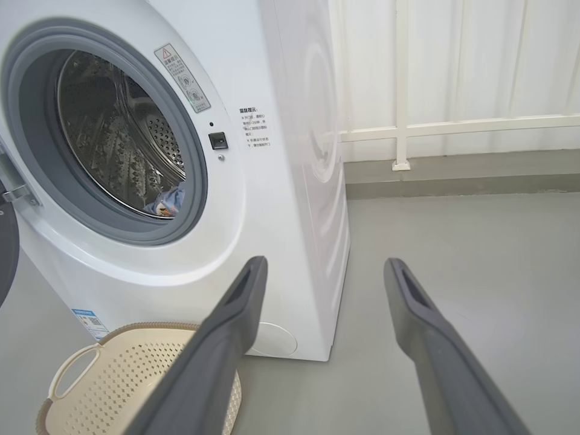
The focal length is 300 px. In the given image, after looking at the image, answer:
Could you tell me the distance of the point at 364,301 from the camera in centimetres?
66.2

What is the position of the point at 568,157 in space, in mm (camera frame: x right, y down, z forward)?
(968, -210, 921)

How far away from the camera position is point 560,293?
1.828ft

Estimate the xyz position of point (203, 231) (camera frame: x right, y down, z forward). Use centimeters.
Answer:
(-13.3, 2.2, 47.4)

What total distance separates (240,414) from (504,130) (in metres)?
1.19

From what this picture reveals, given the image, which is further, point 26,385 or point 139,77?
point 26,385

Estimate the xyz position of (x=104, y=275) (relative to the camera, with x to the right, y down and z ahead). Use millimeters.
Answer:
(-338, 106, 566)

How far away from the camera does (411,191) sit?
39.53 inches

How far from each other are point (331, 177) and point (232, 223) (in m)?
0.23

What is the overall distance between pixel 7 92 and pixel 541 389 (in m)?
0.91

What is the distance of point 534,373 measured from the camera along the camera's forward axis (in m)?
0.44

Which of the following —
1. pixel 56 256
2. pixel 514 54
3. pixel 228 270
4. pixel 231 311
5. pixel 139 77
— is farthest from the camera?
pixel 514 54

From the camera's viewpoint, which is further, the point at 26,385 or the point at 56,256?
the point at 26,385

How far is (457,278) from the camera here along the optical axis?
2.165ft

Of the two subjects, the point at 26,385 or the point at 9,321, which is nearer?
the point at 26,385

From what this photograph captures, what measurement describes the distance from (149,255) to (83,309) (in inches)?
10.11

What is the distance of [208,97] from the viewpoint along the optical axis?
1.172 feet

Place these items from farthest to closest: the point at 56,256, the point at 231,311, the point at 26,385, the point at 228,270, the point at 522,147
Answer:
the point at 522,147 → the point at 26,385 → the point at 56,256 → the point at 228,270 → the point at 231,311

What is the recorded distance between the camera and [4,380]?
0.71 m

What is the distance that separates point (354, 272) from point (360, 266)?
0.03 m

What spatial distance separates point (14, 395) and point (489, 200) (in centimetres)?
135.8

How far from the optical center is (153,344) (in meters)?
0.59

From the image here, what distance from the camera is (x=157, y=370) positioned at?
60.4 cm
